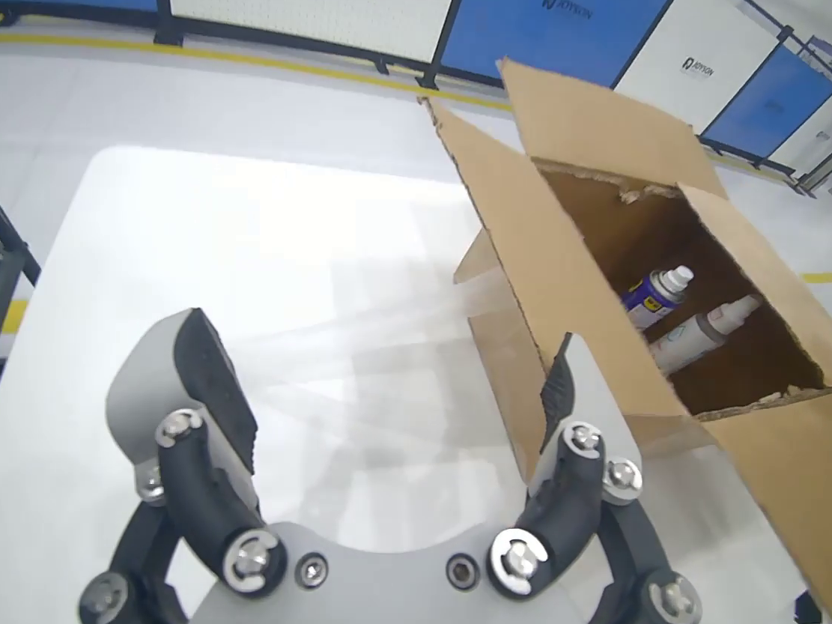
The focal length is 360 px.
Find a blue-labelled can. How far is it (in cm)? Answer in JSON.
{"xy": [657, 294], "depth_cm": 36.3}
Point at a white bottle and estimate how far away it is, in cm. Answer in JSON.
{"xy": [705, 332], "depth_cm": 34.4}
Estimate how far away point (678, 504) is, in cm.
33.8
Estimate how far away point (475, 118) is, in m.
2.189
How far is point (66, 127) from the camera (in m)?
1.286
